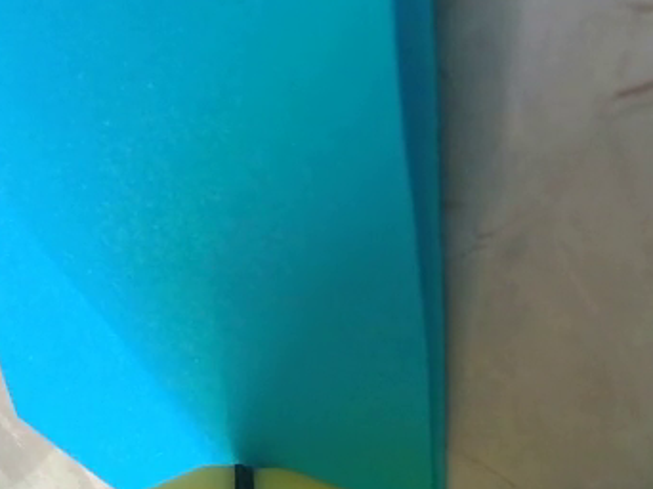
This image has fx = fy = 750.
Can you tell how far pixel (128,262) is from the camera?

approximately 0.088 meters

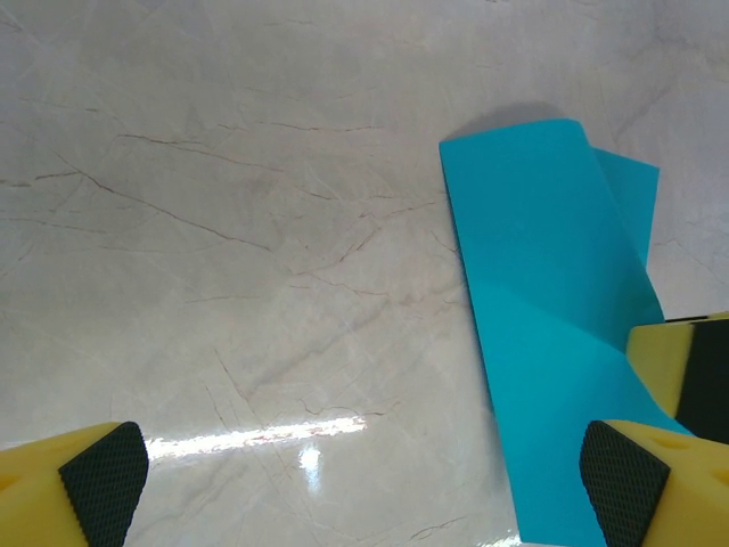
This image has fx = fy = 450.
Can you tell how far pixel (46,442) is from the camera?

approximately 0.080 meters

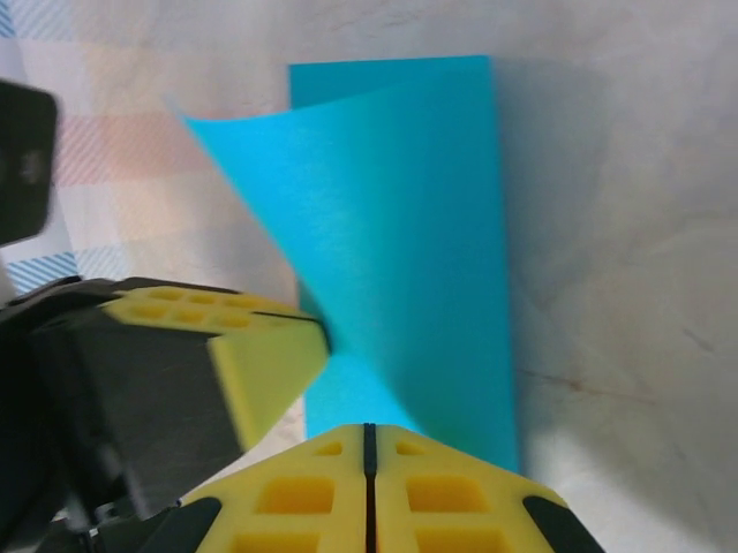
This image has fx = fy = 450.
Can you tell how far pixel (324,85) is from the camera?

approximately 0.118 meters

